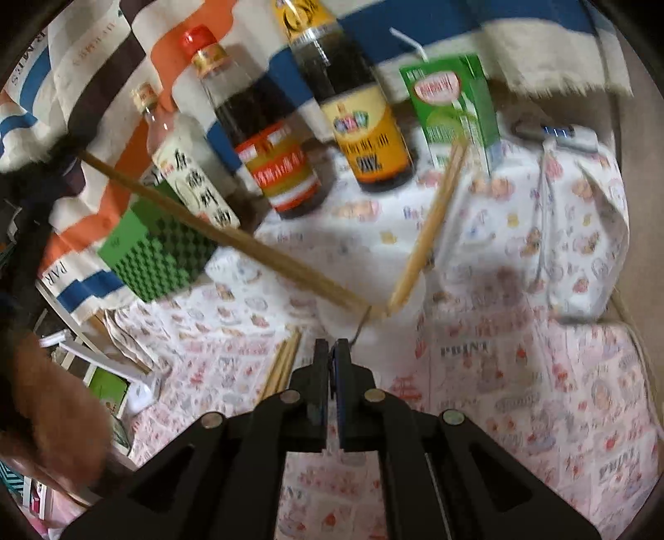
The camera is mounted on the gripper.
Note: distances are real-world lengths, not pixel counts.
- distance the spot at (522,123) to the spot at (249,165): 31 centimetres
- range to the spot at (182,342): 47 centimetres
- the spot at (356,438) depth from viewpoint: 6 centimetres
- camera-to-spot at (522,123) distance: 18 centimetres
- distance camera to the spot at (443,189): 16 centimetres
- range to the spot at (249,165): 23 centimetres
- lens-to-spot at (536,257) distance: 22 centimetres
